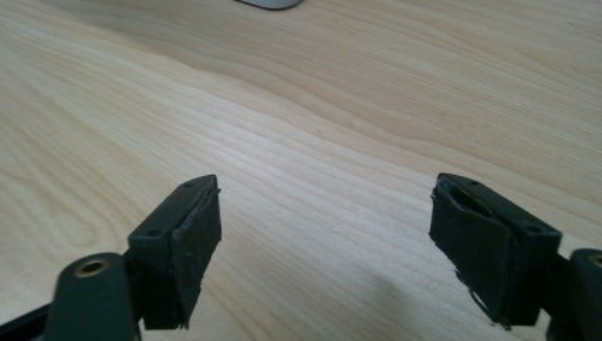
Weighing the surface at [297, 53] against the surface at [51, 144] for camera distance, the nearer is the surface at [51, 144].
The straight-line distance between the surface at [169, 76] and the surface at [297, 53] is 8.4 centimetres.
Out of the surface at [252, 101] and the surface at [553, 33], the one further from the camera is the surface at [553, 33].
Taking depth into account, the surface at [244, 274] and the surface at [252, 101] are 10.1 centimetres apart.
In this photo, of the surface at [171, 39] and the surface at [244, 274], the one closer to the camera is the surface at [244, 274].
